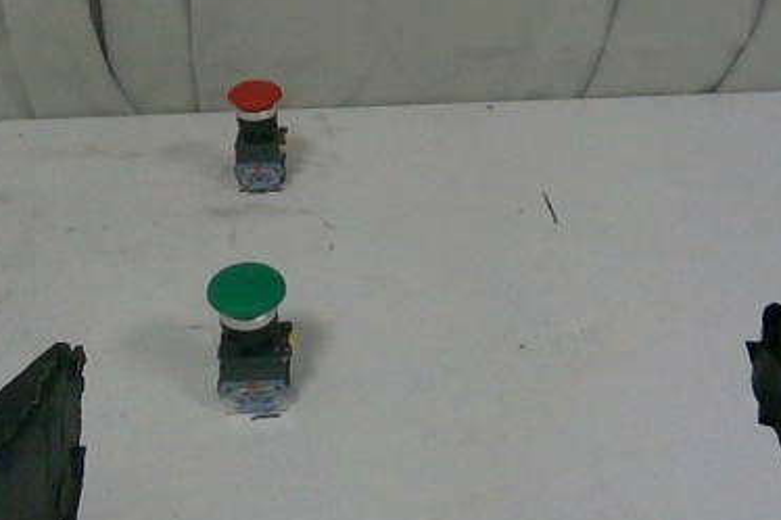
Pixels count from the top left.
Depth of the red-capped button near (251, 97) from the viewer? Around 58.2 cm
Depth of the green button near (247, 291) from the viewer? Around 39.6 cm
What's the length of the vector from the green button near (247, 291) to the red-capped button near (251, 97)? Around 21.4 cm
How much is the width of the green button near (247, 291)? Around 3.7 cm
